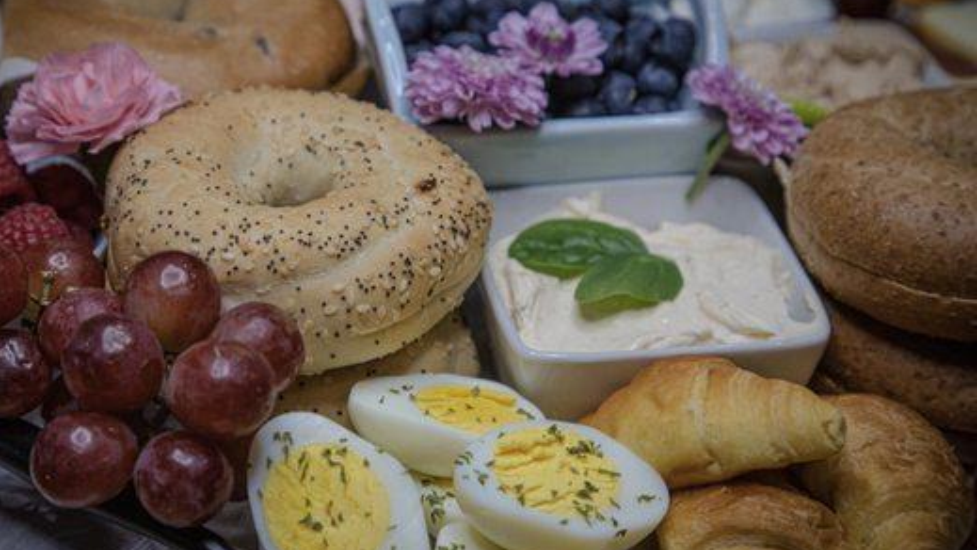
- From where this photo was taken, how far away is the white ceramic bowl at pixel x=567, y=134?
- 54.5 cm
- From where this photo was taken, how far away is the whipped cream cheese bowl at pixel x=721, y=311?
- 49.4 cm
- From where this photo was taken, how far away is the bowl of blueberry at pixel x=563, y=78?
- 55.2 cm
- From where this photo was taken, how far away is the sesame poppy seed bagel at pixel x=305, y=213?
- 46.3 cm
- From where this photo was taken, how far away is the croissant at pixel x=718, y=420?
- 44.5 cm
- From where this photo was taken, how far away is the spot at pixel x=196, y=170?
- 47.7 cm
